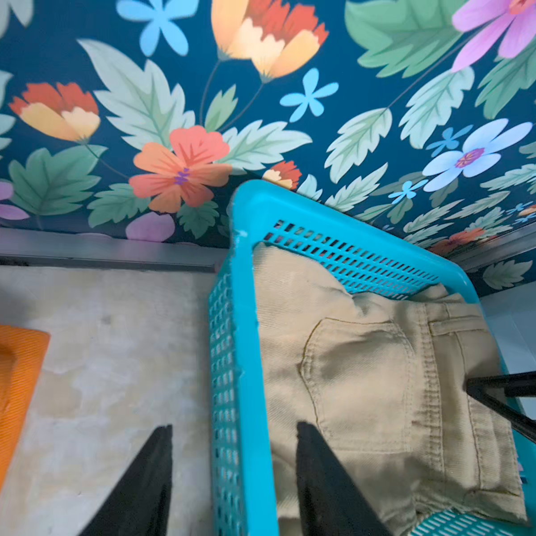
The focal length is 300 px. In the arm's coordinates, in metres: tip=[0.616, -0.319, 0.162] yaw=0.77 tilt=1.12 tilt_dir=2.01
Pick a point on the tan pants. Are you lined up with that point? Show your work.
Tan pants: pixel (358, 385)
Spot straight below the gripper: (121, 451)
Error right in the image ~ 0.188 m
Error up in the image ~ 0.050 m
Image right, in the arm's axes = (cos(yaw), sin(yaw)) = (cos(0.77), sin(0.77)) = (0.718, 0.696)
Image up, in the arm's axes = (-sin(yaw), cos(yaw)) = (-0.696, 0.718)
Move = error right * image right + error up * image up = 0.188 * (0.718, 0.696) + 0.050 * (-0.696, 0.718) = (0.100, 0.167) m
New position = tip + move = (0.616, -0.319) + (0.100, 0.167) = (0.716, -0.152) m
Length of the move = sqrt(0.100**2 + 0.167**2) = 0.195 m
Lined up (within 0.02 m)? 0.195 >= 0.02, so no
